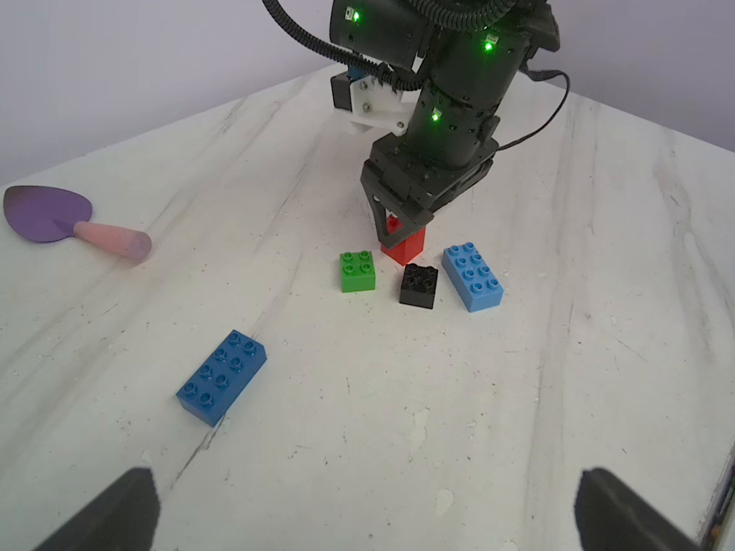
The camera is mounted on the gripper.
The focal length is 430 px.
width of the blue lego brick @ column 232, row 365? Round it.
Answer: 4cm, roughly.
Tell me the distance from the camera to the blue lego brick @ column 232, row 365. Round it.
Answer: That's 33cm.
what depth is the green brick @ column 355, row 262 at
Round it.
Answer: I'd say 42cm.
